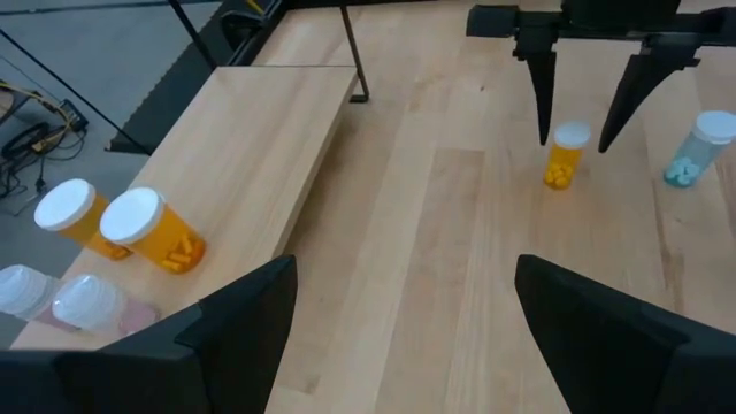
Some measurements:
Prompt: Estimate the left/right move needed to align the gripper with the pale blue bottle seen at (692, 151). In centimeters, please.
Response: right by 23.2 cm

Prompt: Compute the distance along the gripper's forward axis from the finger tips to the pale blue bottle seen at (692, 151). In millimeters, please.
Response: 181 mm

